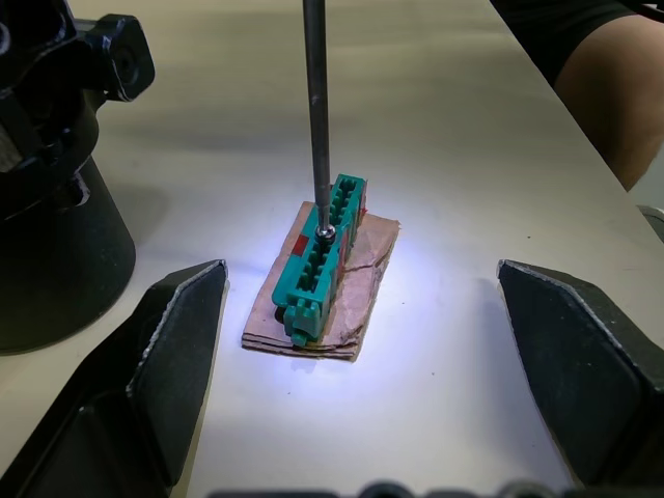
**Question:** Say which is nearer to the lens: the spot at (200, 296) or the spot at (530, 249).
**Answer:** the spot at (200, 296)

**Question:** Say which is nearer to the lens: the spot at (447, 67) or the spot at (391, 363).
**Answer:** the spot at (391, 363)

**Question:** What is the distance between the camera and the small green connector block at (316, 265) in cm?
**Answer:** 9.5 cm

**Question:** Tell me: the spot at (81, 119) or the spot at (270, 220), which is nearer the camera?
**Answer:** the spot at (81, 119)

